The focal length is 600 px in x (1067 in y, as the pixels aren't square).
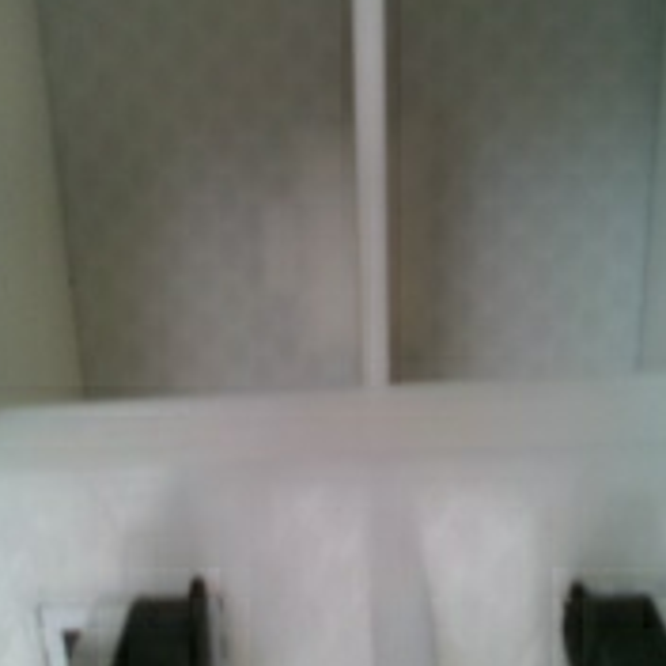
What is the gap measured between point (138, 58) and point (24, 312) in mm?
35

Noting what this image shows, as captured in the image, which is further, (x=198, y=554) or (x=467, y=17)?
(x=467, y=17)

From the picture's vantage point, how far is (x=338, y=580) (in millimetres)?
78

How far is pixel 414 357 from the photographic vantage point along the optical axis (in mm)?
133

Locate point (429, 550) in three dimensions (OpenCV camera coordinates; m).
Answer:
(0.012, 0.016, 0.077)

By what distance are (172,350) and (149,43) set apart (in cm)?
3.7

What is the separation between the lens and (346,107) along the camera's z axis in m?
0.123

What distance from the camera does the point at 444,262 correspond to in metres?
0.128

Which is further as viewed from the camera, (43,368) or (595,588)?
(43,368)

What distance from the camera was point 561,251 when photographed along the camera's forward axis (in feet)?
0.416

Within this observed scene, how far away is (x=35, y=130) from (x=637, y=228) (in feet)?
0.405

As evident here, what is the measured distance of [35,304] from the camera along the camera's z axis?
0.387 feet

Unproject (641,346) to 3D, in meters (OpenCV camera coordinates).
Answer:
(0.068, 0.002, 0.131)

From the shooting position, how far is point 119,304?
13.2 cm

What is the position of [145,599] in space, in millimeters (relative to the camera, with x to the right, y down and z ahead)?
(-25, 20, 80)

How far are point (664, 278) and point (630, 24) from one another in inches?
1.17

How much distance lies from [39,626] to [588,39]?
0.367 feet

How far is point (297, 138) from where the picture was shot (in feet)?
0.407

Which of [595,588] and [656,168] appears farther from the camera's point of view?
[656,168]

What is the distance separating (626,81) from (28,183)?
11.8cm

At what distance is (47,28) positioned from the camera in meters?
0.121
